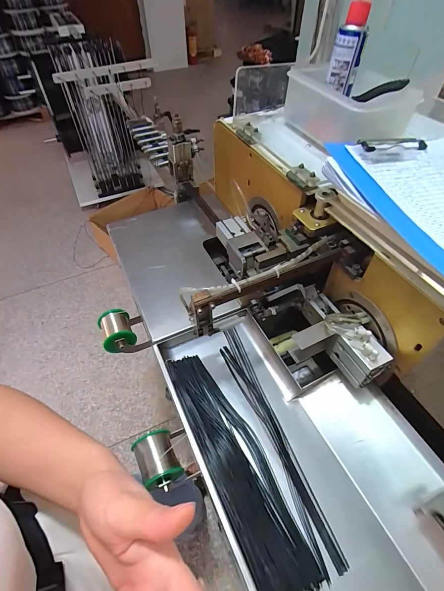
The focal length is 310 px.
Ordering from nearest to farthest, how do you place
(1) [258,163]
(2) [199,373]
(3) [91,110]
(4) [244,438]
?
(4) [244,438] → (2) [199,373] → (1) [258,163] → (3) [91,110]

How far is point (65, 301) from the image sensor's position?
1692 mm

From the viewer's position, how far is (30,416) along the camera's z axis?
28.6cm

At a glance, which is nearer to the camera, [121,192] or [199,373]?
[199,373]

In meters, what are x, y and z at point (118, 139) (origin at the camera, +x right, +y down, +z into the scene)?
(-0.742, -1.116, 2.190)

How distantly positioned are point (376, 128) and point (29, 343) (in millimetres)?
1657

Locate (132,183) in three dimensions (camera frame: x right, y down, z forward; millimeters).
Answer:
(-619, -773, 2117)

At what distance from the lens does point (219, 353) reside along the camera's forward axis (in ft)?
1.848

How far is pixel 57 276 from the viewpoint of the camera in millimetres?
1837

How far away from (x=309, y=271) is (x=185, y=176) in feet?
1.371

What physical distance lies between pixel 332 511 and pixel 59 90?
2606mm

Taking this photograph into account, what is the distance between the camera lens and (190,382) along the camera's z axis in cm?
51.5

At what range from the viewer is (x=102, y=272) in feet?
5.940

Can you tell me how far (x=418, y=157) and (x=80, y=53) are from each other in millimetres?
1938

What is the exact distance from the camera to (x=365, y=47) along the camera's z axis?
55.5cm

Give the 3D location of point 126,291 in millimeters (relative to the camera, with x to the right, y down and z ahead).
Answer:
(-546, -20, 1737)

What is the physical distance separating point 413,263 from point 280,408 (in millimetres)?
290

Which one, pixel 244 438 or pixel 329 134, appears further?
pixel 329 134

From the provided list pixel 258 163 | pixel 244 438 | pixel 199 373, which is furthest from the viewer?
pixel 258 163

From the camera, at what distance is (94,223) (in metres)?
1.827

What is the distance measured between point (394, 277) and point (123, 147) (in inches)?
92.23

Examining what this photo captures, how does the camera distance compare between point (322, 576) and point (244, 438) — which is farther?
point (244, 438)

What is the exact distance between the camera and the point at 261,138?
59.7cm
